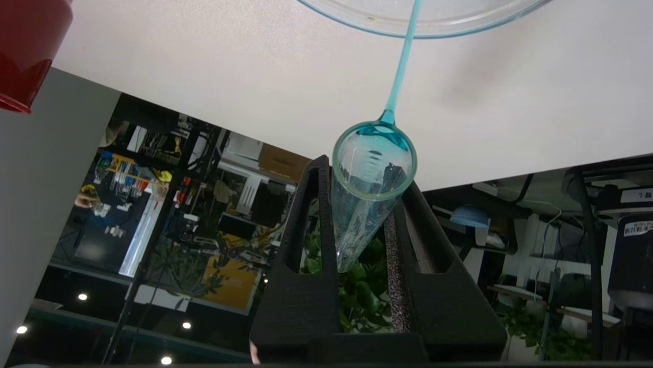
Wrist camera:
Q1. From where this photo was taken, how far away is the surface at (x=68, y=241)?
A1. Looks like 345.8 cm.

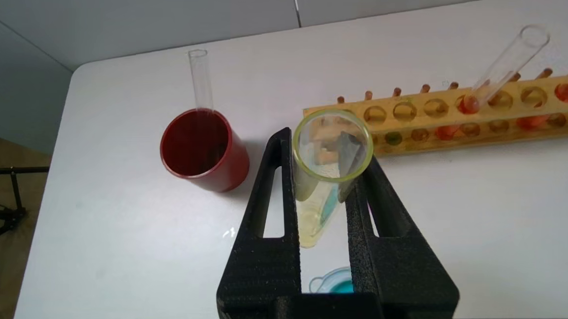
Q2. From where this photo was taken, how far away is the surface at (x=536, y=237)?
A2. Looks like 33.3 cm.

